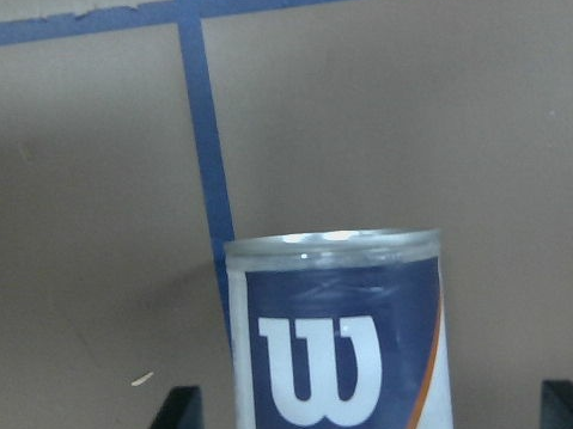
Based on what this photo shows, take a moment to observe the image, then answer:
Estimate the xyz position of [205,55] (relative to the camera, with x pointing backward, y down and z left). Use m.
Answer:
(-0.230, -0.066, 0.033)

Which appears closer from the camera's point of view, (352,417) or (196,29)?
(352,417)

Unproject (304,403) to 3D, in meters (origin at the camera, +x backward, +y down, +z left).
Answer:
(-0.210, 0.070, -0.007)

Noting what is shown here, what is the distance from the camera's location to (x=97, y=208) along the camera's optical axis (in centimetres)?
23.2

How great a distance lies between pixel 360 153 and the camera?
0.750 feet

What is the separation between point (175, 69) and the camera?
0.230 meters

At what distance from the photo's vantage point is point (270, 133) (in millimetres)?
230

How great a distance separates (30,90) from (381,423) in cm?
19.1

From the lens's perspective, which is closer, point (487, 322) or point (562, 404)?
point (562, 404)

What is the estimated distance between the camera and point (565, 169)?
0.227 metres

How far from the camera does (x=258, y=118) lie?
23.0cm

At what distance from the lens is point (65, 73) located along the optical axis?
232 millimetres

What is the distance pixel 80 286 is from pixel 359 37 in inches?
6.01

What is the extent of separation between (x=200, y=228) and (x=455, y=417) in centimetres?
13.1

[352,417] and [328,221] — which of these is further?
[328,221]

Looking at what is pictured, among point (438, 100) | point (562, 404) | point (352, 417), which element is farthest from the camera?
point (438, 100)

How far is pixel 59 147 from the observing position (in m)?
0.232

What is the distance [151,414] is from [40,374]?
0.047m

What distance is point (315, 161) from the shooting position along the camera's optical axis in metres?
0.229

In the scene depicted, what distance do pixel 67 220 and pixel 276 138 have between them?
0.091 m

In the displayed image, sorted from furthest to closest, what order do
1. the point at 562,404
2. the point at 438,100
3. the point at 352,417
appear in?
1. the point at 438,100
2. the point at 352,417
3. the point at 562,404

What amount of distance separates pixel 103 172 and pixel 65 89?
0.123 ft

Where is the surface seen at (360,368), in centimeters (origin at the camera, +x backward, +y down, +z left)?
(-20.8, 5.7, -2.8)
